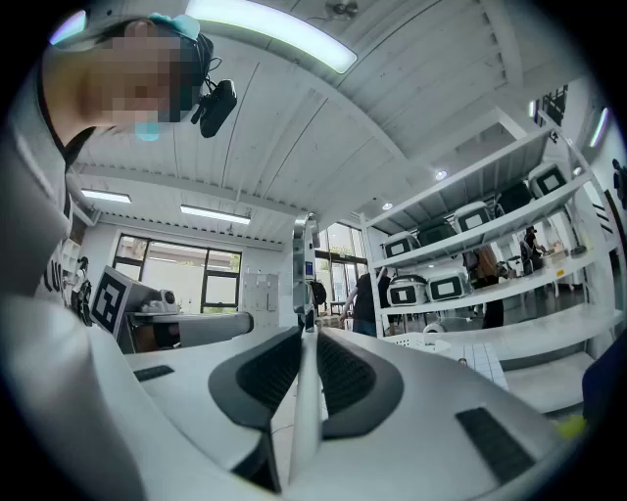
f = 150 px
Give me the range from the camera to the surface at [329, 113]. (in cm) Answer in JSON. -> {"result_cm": 115.6}
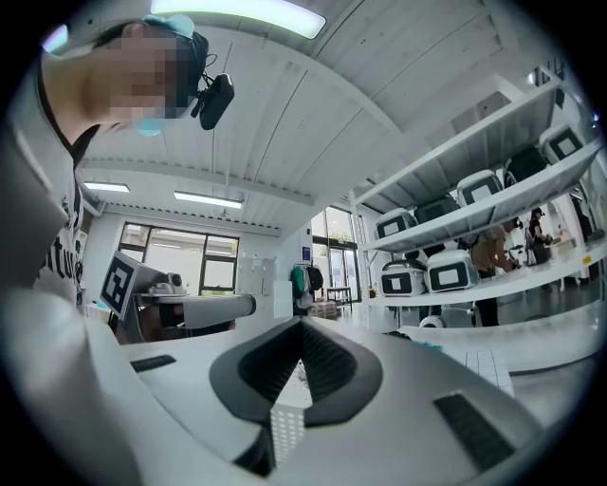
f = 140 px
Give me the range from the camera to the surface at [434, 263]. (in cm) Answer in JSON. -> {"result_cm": 67.7}
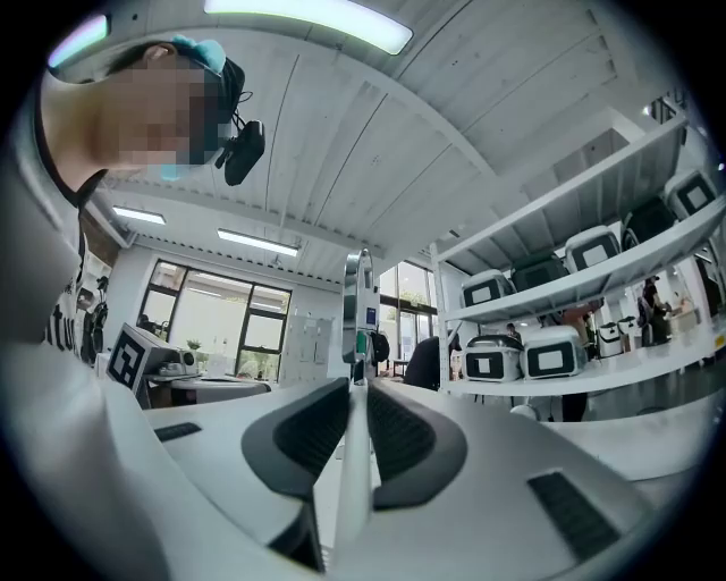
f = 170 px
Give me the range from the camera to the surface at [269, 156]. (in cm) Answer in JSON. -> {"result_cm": 126.6}
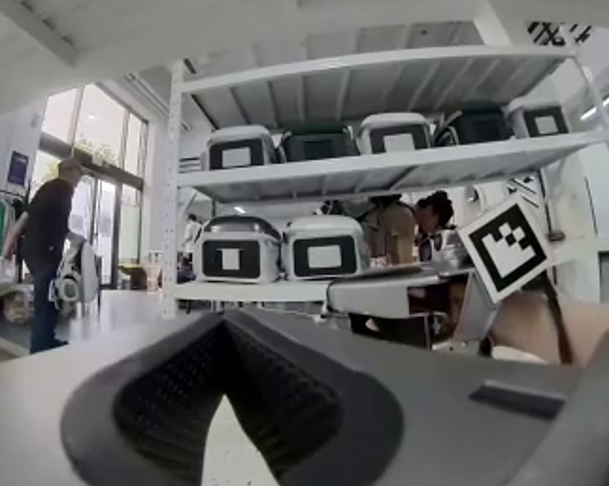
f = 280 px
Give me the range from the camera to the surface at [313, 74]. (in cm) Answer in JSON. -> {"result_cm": 101.6}
